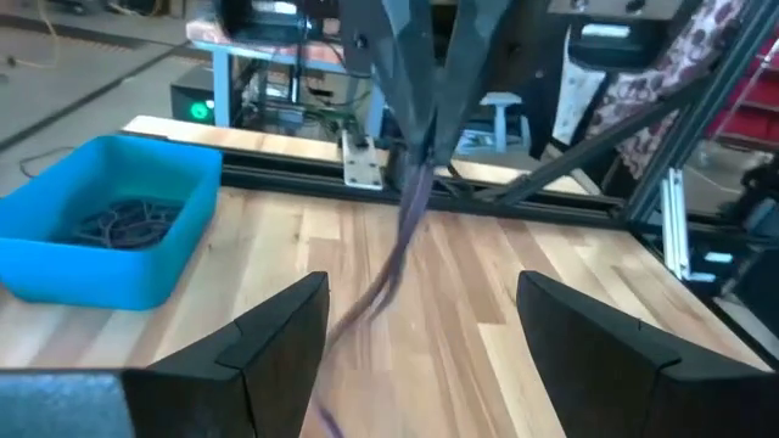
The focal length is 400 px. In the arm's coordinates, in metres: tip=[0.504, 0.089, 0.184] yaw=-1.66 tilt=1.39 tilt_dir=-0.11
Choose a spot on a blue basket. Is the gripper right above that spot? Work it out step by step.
Blue basket: pixel (119, 168)
Where the gripper would land: below the picture
Gap right in the picture ≈ -0.291 m
Gap up in the picture ≈ 0.309 m
Picture right, in the arm's axes = (cos(yaw), sin(yaw)) = (cos(-1.66), sin(-1.66)) = (-0.089, -0.996)
Picture up, in the arm's axes = (-sin(yaw), cos(yaw)) = (0.996, -0.089)
Move = gap right × picture right + gap up × picture up = -0.291 × (-0.089, -0.996) + 0.309 × (0.996, -0.089) = (0.334, 0.262) m
Target = tip + move = (0.504, 0.089) + (0.334, 0.262) = (0.838, 0.351) m
Length of the move = √(0.334² + 0.262²) = 0.424 m
Lined up (within 0.02 m)? 0.424 ≥ 0.02, so no
